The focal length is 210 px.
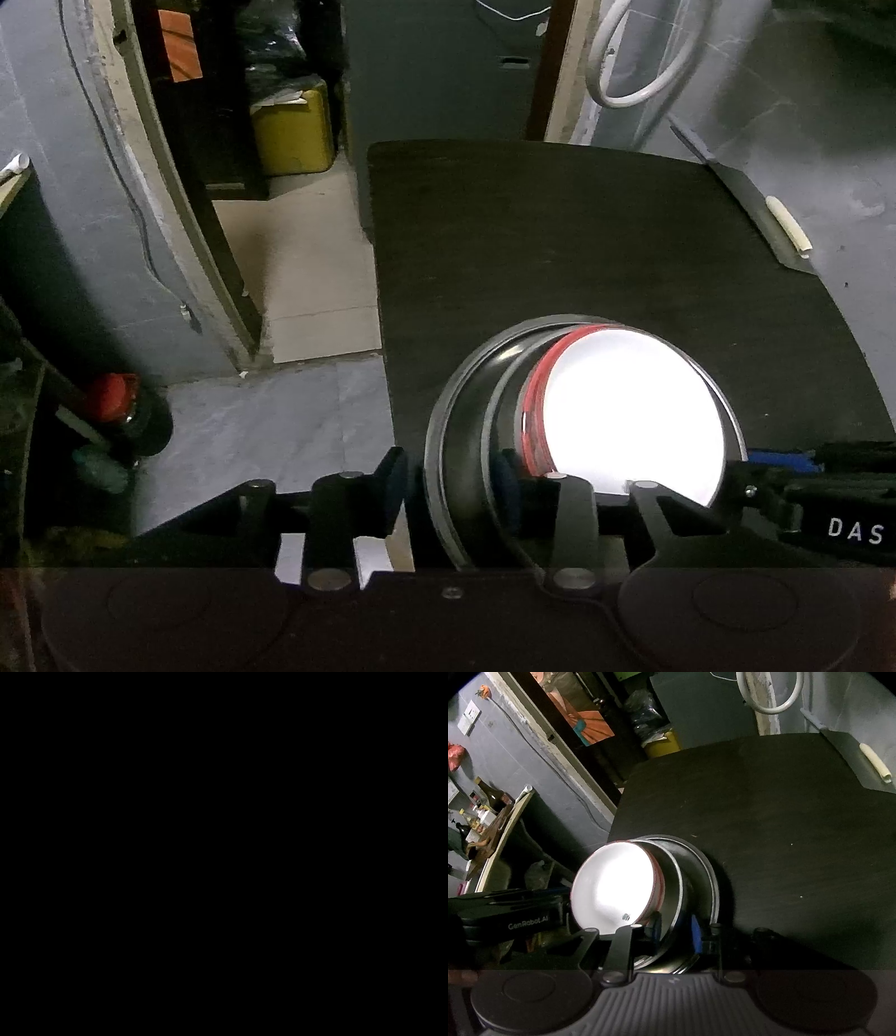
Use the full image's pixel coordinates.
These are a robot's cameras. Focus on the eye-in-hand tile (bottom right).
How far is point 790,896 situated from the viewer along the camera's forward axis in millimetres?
175

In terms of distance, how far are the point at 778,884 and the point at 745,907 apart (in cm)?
3.9

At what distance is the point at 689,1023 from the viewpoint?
1.47 inches

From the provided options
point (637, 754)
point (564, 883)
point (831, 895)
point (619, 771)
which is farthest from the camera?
point (619, 771)

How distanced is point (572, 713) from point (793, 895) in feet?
5.475

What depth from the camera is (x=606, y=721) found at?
1.128 m

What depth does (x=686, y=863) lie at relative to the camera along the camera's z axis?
184mm

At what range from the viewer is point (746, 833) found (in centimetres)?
22.7

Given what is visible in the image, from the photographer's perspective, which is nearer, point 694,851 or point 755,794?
point 694,851

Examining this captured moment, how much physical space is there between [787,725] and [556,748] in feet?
2.600

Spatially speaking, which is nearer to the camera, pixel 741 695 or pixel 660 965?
pixel 660 965

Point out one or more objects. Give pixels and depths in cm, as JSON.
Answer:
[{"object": "dark worktop", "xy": [784, 840], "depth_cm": 20.5}]

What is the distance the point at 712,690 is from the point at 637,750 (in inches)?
32.23

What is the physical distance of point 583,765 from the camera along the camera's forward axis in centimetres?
71.7

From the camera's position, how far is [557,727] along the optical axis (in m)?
0.562

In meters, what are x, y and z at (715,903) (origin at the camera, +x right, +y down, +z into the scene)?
(0.031, 0.028, 0.158)

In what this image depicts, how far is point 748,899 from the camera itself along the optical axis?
0.191m

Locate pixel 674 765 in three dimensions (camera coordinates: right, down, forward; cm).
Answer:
(0.1, -18.4, 34.9)
